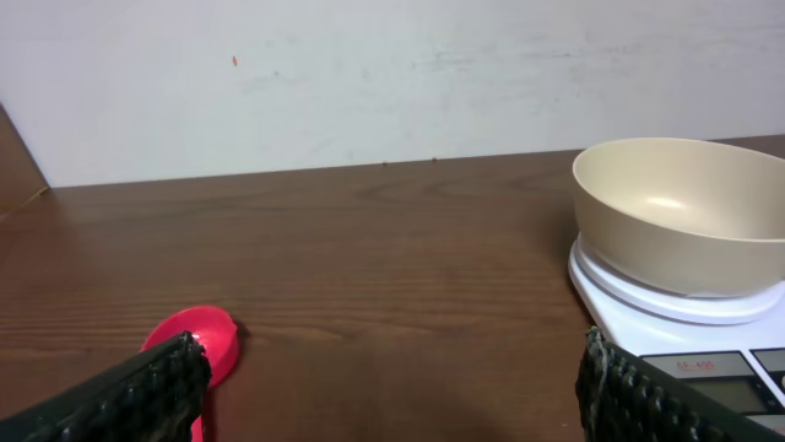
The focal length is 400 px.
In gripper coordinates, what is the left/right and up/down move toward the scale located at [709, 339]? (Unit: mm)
right 211 millimetres / down 115 millimetres
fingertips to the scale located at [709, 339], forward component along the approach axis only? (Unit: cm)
13 centimetres
